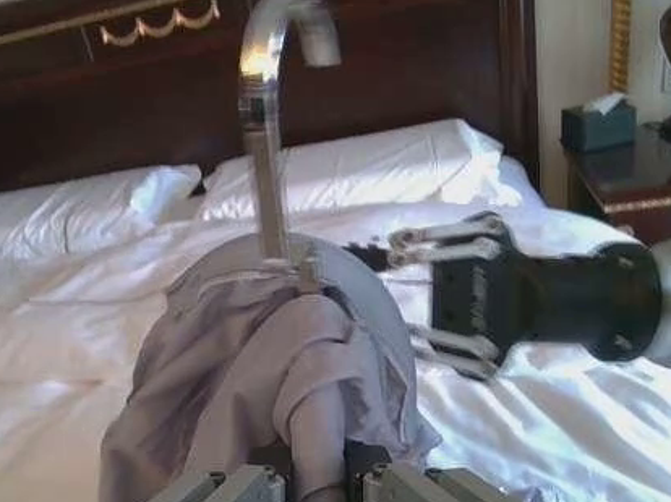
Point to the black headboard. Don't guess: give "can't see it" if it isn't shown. [49, 94]
